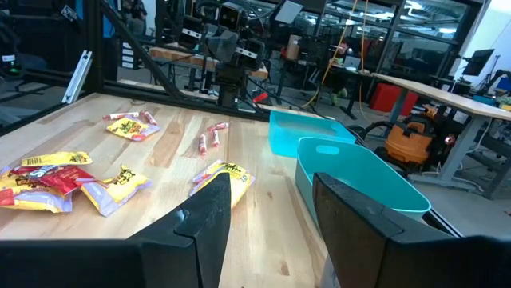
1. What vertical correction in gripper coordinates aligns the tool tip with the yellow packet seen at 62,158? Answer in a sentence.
Move the gripper 3.9 in down.
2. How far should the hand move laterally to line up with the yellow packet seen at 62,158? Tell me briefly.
11.4 in left.
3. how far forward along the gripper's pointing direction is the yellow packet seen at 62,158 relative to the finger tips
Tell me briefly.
9.7 in along the approach axis.
